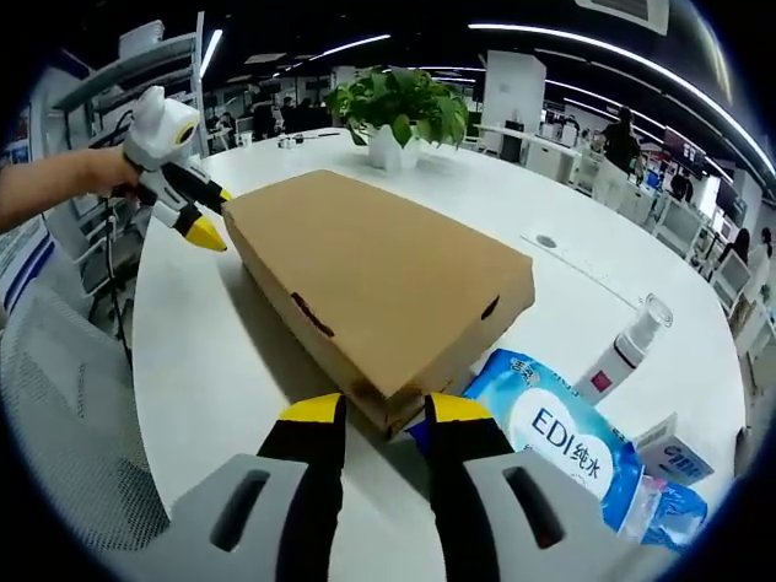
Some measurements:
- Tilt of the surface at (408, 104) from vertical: 8°
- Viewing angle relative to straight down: 48°
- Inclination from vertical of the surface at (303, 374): 90°
